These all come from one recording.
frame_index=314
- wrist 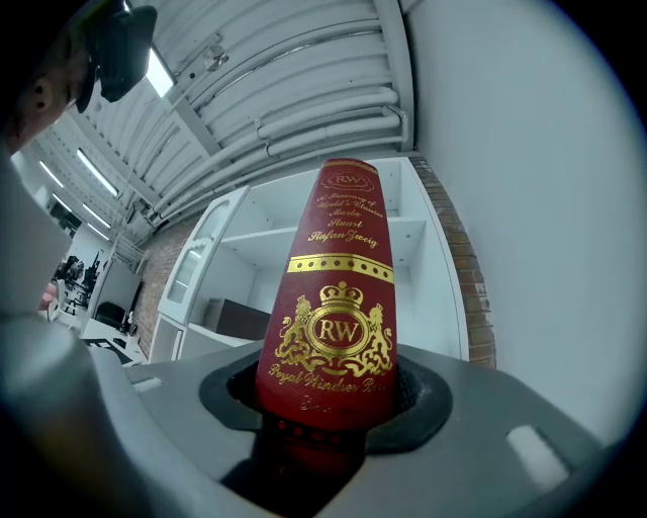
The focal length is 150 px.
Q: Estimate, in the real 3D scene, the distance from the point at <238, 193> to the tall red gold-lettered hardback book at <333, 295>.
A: 31.7 inches
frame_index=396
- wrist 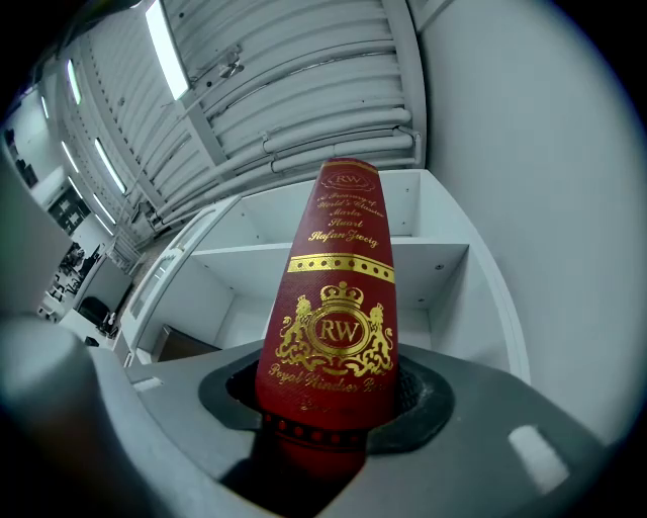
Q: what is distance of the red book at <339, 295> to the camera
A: 2.9 inches
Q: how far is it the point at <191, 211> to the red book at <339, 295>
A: 93.5 inches
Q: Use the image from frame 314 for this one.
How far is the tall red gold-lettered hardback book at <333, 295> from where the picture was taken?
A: 2.9 inches
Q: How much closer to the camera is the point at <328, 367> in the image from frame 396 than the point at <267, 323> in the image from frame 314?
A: 16.7 inches
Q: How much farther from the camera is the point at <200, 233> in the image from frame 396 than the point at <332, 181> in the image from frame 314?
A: 12.3 inches
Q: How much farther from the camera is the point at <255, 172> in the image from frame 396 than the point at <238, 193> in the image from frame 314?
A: 16.9 inches
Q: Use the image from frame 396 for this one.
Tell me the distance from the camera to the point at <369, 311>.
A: 2.9 inches
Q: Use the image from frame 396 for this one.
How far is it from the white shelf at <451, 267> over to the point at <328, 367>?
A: 11.2 inches
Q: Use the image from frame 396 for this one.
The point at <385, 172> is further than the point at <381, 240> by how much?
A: 12.5 inches
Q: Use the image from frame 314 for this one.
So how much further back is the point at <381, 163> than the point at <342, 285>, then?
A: 16.7 inches
